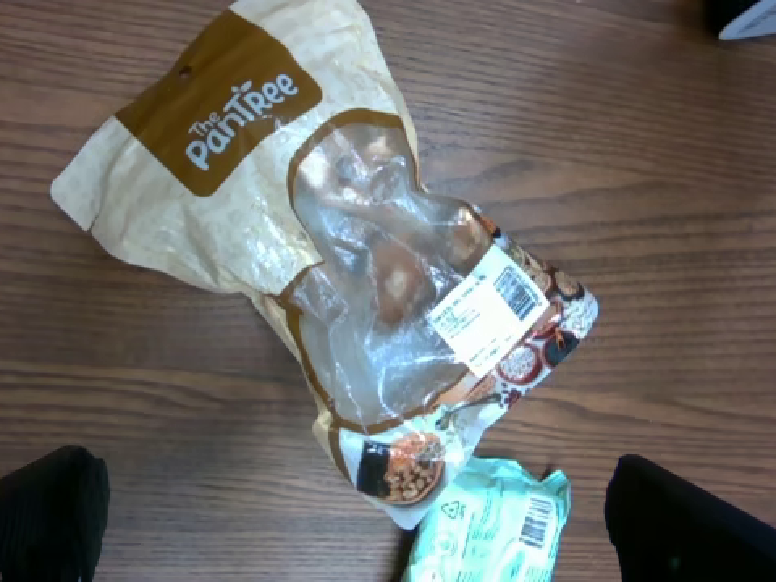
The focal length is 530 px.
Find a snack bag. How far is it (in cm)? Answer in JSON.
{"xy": [241, 185], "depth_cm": 19.8}
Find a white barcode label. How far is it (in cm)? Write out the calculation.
Pixel: (492, 307)
Edges: (453, 349), (524, 274)
Size in pixels = √((524 − 453)² + (349 − 274)²) = 103 px
Real size ≈ 4.7 cm
Distance = focal length × real size / size in pixels = 530 × 4.7 / 103 = 24.2 cm
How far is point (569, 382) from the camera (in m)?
0.283
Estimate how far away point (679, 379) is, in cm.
29.5
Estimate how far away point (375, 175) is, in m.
0.230
